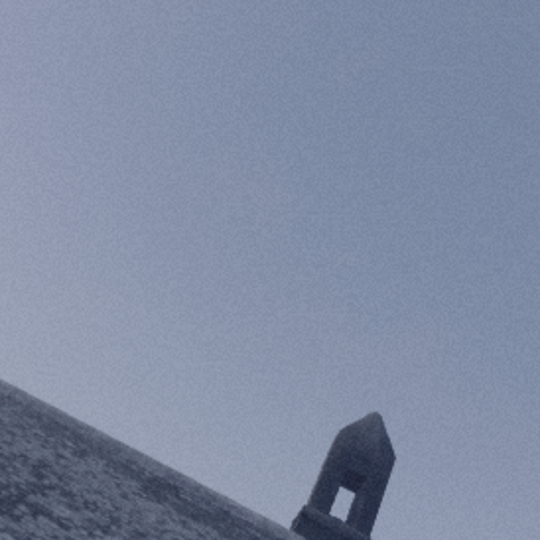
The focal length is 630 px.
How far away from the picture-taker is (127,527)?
1332 cm

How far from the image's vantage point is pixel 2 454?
13.9m

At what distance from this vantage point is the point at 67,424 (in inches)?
640

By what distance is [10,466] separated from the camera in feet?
44.6

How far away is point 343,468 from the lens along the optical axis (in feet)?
54.9

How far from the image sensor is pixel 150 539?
1328 centimetres

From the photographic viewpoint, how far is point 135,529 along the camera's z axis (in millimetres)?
13364
